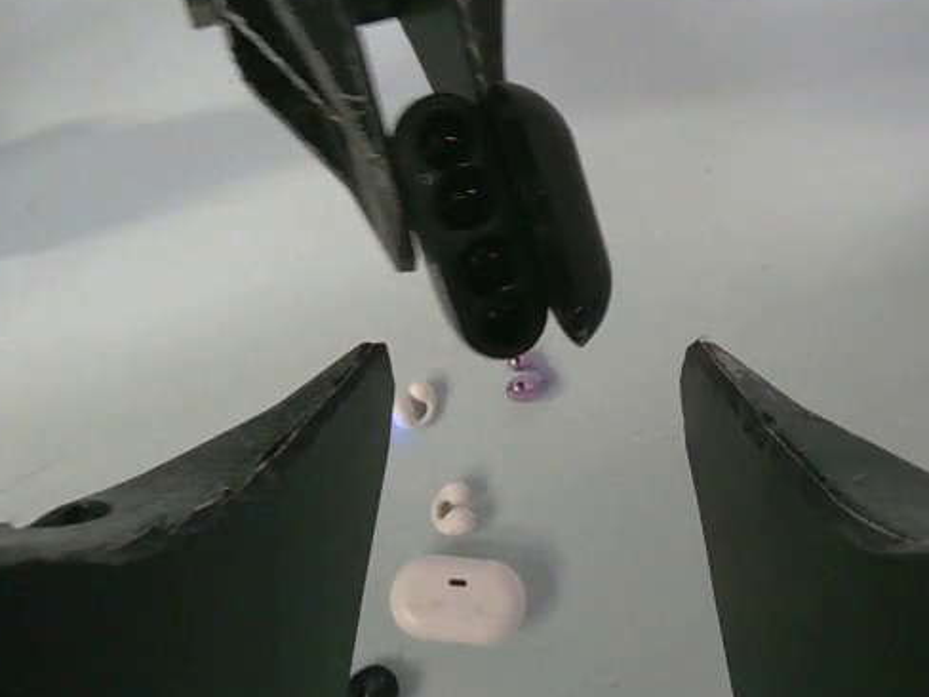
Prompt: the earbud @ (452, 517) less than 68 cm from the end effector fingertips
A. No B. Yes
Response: B

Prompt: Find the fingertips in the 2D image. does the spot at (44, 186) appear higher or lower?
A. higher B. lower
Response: A

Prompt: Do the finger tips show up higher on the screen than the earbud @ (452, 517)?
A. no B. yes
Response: B

